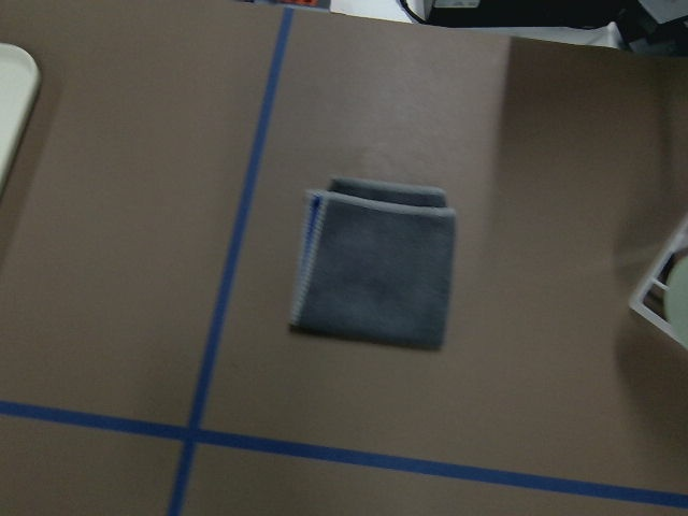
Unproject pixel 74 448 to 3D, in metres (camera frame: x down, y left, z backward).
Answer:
(0.147, 0.207, -0.379)

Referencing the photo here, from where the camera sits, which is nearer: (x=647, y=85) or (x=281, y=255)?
(x=281, y=255)

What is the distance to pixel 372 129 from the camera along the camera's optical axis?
45.0 centimetres

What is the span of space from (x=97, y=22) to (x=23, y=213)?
197 mm

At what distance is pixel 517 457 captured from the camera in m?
0.386

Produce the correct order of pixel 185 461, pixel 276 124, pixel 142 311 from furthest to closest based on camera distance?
pixel 276 124 → pixel 142 311 → pixel 185 461

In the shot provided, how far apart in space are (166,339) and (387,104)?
28.1 centimetres

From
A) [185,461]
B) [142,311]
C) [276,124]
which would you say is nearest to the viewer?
[185,461]

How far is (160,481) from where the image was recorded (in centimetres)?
37.5

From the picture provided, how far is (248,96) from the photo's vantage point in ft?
1.493

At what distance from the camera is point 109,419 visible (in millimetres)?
385

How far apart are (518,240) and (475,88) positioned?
0.149 metres

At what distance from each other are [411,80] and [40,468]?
1.464ft

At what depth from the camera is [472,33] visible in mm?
478

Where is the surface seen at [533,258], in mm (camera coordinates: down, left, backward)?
(2, -161, -424)

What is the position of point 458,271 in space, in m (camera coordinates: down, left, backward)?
(0.013, -0.096, -0.420)

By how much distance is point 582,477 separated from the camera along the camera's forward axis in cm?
38.3

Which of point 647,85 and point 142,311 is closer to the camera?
point 142,311

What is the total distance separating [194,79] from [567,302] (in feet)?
1.263

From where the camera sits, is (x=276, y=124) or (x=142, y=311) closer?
(x=142, y=311)

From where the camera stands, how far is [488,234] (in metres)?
0.428

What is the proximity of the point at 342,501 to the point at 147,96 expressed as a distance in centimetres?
38.4

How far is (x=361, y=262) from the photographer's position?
407 mm
